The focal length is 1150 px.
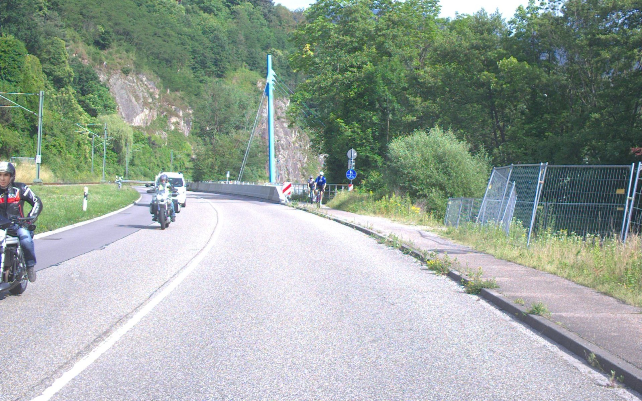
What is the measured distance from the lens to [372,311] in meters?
13.4

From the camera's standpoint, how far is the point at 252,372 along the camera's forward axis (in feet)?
29.9

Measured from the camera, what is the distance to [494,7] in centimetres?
6846

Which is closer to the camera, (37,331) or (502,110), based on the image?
(37,331)

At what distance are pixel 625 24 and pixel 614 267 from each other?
38420 millimetres

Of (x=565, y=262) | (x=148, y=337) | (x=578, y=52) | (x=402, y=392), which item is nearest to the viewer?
(x=402, y=392)

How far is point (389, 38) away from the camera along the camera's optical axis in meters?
77.7

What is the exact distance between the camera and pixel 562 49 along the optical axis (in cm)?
6625

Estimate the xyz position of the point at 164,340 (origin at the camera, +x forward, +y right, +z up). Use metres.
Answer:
(10.86, -1.46, -1.35)

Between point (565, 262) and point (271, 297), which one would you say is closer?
point (271, 297)

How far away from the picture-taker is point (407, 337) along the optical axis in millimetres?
11226

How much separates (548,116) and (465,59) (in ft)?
24.1

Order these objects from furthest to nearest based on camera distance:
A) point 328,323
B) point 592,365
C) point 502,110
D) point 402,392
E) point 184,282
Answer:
point 502,110 → point 184,282 → point 328,323 → point 592,365 → point 402,392

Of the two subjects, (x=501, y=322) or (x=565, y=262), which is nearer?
(x=501, y=322)

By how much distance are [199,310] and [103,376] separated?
14.3 ft

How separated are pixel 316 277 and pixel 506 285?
11.5 ft

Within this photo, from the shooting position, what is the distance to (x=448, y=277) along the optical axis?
18.0 m

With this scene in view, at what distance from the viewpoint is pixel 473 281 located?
55.0 ft

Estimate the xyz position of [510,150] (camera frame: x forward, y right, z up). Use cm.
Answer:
(6240, 1042, 251)

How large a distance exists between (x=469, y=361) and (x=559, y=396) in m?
1.60

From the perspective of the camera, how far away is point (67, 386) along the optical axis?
8.45m

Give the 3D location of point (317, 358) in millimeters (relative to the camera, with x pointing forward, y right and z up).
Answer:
(9820, -12, -1380)

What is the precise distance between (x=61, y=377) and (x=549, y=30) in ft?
171
